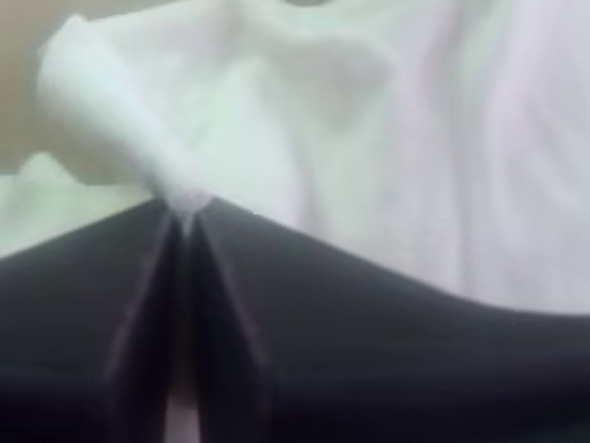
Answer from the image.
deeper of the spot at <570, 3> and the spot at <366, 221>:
spot at <570, 3>
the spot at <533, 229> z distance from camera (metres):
0.166
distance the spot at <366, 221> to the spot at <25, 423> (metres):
0.122
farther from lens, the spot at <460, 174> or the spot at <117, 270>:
spot at <460, 174>
